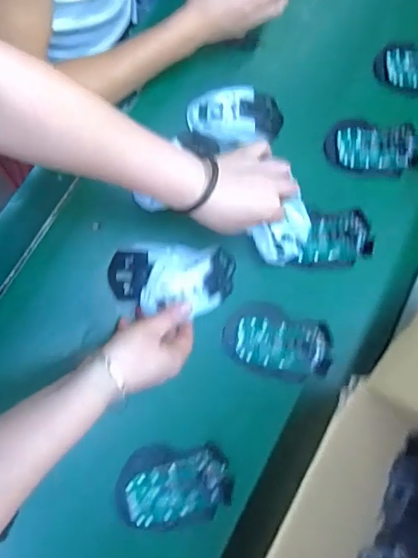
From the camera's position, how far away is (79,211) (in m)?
0.515

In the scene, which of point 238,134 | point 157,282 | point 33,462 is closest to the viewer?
point 33,462

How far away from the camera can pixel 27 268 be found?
0.519 m

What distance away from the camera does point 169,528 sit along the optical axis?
0.496 metres

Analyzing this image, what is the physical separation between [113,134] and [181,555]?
0.413 meters

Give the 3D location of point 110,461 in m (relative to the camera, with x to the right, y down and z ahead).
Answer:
(-0.110, 0.181, 0.496)

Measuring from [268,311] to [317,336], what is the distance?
0.057m

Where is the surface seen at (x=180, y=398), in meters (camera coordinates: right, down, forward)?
(-0.039, 0.120, 0.513)

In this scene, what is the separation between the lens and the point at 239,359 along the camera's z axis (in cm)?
52.2

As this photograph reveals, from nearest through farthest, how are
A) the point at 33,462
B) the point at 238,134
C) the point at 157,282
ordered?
the point at 33,462
the point at 157,282
the point at 238,134

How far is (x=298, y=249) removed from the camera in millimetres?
537

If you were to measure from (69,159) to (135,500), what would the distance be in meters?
0.354

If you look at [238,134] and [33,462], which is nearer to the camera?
[33,462]

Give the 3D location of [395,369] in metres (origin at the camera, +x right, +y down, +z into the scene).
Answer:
(0.148, 0.066, 0.431)

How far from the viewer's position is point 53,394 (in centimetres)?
36.4

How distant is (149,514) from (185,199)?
1.043ft

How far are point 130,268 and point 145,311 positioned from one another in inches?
2.25

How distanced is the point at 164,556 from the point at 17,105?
0.449 m

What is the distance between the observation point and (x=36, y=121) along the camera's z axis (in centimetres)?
26.4

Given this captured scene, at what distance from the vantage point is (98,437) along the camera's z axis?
0.499 metres

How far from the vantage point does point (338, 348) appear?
55.7 cm

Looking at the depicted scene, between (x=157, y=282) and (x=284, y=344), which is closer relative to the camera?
(x=157, y=282)
